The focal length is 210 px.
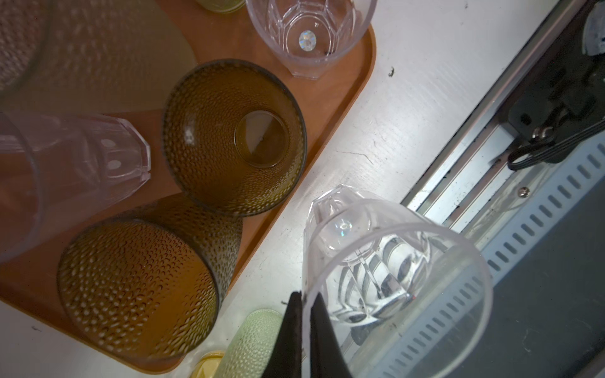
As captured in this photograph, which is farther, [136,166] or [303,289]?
[136,166]

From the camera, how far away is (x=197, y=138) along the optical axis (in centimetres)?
12.8

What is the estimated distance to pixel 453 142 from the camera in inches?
7.51

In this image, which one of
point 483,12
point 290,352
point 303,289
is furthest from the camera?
point 483,12

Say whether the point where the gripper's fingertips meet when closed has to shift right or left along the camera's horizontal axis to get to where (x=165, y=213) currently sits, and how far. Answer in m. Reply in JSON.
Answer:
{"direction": "left", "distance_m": 0.067}

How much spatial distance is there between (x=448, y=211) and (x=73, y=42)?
26.2 centimetres

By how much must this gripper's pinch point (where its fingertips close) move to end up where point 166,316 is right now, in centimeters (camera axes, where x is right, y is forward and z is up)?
(-8.5, 3.8, -2.5)

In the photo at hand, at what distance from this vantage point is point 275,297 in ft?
0.727

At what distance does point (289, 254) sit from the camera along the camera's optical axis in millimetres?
211

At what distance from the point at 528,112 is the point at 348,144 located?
14.8 centimetres

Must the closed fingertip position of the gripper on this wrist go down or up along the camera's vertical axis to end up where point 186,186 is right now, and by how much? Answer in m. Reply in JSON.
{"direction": "up", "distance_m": 0.051}

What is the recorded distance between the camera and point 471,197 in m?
0.199

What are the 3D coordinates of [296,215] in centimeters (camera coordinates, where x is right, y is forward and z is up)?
(-0.6, 20.2, -2.6)

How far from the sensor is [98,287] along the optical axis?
0.371ft

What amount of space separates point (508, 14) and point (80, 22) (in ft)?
0.875

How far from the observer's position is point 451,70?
0.176m

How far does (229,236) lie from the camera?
133mm

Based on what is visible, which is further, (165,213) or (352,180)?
(352,180)

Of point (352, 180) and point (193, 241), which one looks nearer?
point (193, 241)

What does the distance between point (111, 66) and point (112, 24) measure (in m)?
0.016

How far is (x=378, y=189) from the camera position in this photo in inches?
7.78

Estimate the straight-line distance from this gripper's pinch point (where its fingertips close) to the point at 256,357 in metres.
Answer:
0.113

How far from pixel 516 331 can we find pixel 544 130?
0.656 ft

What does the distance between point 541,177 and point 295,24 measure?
0.249 metres

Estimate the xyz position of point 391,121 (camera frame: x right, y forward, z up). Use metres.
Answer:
(0.076, 0.184, 0.053)

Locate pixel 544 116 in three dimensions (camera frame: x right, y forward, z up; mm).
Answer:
(198, 174, 53)

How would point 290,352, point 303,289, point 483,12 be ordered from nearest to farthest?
point 290,352 < point 303,289 < point 483,12
